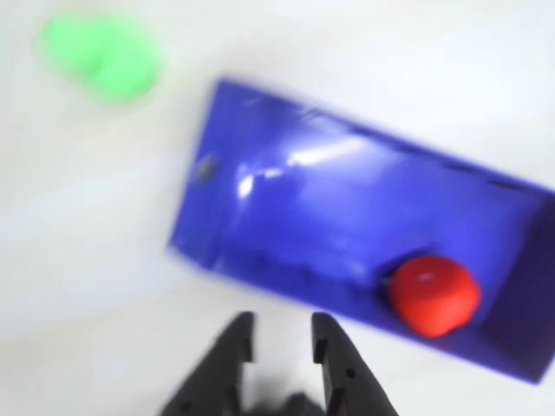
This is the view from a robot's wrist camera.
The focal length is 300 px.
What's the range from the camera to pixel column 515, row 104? 0.235 meters
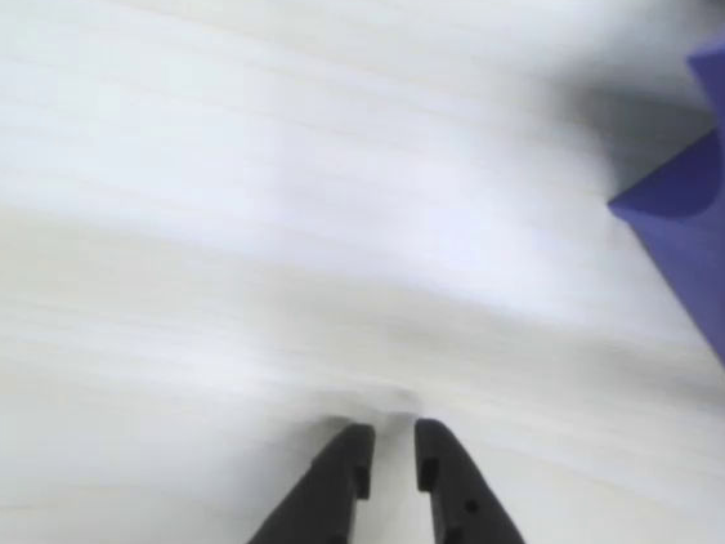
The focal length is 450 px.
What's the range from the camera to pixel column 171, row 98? 0.121 meters
